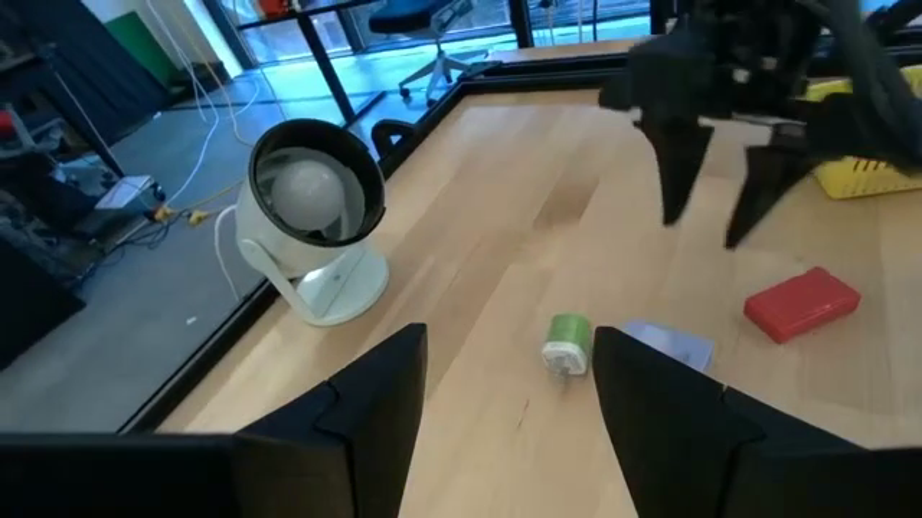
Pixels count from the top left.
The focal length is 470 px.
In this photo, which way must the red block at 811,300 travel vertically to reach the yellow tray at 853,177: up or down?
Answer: up
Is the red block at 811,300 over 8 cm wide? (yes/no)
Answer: no
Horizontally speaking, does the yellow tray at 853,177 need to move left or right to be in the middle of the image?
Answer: left
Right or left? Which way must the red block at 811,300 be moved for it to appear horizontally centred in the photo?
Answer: left
